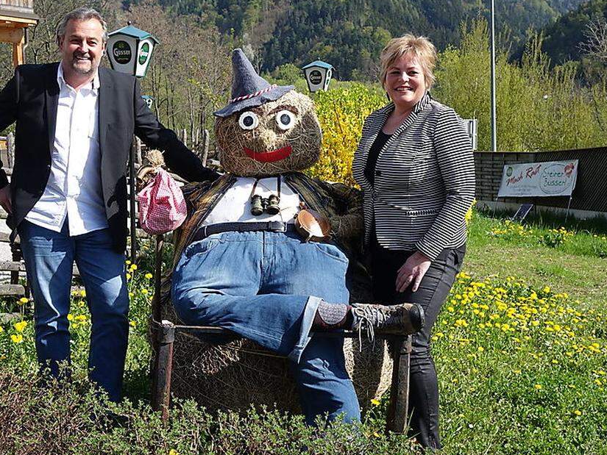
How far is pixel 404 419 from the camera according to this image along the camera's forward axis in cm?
316

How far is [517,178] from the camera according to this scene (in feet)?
56.9

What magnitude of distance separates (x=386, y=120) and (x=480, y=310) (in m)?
3.18

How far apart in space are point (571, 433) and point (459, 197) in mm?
1584

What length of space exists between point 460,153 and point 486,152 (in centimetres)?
1572

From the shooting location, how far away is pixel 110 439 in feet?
8.49

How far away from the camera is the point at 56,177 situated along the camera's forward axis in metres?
3.55

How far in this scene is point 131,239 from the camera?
18.7ft

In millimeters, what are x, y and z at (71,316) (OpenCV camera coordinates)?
(-1484, 571, 5153)

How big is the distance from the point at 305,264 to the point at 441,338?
2.42 meters

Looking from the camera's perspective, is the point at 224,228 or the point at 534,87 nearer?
the point at 224,228

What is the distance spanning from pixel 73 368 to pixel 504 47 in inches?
1196

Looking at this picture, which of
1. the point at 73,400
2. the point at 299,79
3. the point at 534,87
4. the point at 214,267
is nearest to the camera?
the point at 73,400

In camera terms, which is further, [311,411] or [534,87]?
[534,87]

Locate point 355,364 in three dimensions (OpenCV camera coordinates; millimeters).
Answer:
(221, 584, 3487)

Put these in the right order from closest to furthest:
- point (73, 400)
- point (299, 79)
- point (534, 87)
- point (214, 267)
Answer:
point (73, 400) → point (214, 267) → point (534, 87) → point (299, 79)

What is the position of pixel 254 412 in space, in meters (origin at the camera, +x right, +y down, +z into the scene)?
(-0.17, 0.63, 2.76)

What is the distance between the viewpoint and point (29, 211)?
3.50 m

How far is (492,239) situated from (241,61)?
9.63 meters

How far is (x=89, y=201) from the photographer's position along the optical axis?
3579mm

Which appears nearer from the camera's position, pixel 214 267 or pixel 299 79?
pixel 214 267

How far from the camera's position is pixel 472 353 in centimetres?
541

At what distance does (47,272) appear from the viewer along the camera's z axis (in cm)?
354
